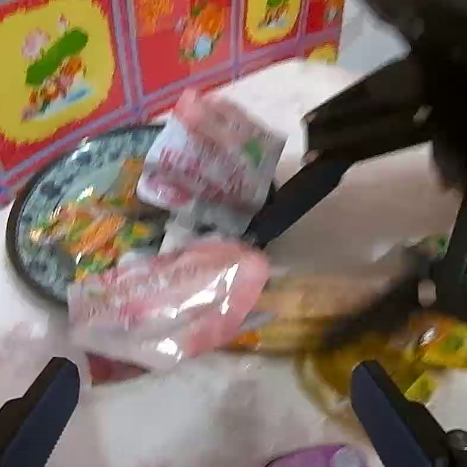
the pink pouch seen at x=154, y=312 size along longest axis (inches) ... 2.7
